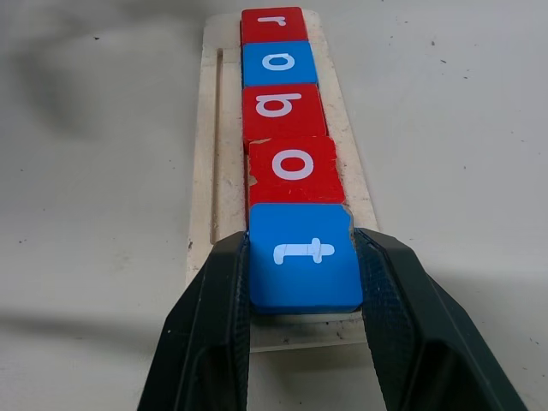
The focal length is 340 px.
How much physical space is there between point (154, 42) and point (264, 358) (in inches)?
6.40

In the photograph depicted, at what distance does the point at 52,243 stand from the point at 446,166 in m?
0.139

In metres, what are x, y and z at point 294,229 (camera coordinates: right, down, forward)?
(0.006, 0.006, 0.093)

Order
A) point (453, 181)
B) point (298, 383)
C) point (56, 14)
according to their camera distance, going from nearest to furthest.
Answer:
point (298, 383) → point (453, 181) → point (56, 14)

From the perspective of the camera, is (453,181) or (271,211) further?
(453,181)

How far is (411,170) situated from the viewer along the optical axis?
12.2 centimetres

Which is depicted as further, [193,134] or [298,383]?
[193,134]

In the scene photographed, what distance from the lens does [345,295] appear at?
0.273 feet

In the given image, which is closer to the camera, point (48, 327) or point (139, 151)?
point (48, 327)

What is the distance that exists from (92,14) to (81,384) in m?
0.195

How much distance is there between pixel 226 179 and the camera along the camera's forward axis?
11.8 cm

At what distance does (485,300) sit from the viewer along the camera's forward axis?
3.78 inches

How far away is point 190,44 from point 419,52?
11.4 centimetres

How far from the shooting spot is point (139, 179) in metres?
0.124

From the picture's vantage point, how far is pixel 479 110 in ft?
0.458

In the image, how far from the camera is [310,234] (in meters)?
0.092

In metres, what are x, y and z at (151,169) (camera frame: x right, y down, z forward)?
(-0.044, -0.013, 0.126)

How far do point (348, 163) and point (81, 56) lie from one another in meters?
0.145

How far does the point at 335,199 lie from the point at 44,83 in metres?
0.148

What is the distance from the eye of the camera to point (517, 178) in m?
0.119

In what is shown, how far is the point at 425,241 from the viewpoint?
0.350 ft

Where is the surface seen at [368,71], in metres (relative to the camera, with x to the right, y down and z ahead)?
(0.045, -0.062, 0.156)

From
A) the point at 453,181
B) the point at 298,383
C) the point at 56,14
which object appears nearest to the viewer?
the point at 298,383
